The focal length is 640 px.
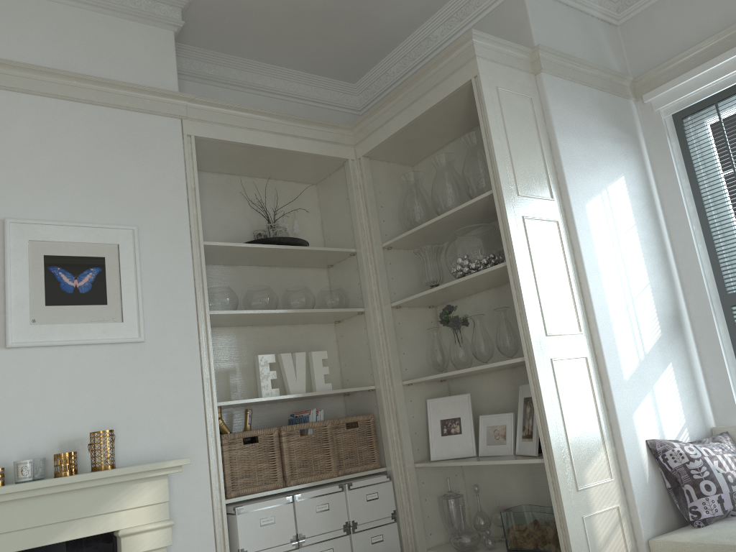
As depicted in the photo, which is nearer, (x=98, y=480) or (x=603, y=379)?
(x=98, y=480)

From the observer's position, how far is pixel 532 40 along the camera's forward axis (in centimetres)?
306

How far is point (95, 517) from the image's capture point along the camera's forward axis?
220cm

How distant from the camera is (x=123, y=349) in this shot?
2.56 metres

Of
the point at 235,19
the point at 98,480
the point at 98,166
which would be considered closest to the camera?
the point at 98,480

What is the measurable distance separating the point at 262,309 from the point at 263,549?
107 centimetres

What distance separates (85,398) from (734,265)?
9.78 ft

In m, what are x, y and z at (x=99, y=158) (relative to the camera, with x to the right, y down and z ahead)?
(-1.14, -0.50, 2.70)

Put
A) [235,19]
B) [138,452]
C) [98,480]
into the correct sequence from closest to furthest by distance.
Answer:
[98,480], [138,452], [235,19]

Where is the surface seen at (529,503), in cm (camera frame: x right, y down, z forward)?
(76, 107, 300)

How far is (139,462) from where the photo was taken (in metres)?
2.49

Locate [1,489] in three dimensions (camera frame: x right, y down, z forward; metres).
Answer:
(-1.16, 0.68, 2.01)

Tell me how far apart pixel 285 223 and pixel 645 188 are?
193cm

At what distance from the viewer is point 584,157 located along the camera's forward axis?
3034 millimetres

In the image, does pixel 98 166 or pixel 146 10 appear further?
pixel 146 10

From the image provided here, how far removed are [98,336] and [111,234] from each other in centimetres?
43

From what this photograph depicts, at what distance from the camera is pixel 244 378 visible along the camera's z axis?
3.24m

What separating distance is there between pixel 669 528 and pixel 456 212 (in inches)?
64.3

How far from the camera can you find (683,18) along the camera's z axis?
328 cm

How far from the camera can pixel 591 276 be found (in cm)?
282

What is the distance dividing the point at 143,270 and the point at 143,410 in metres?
0.58

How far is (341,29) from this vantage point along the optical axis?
11.6ft

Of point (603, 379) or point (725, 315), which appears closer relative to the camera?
point (603, 379)
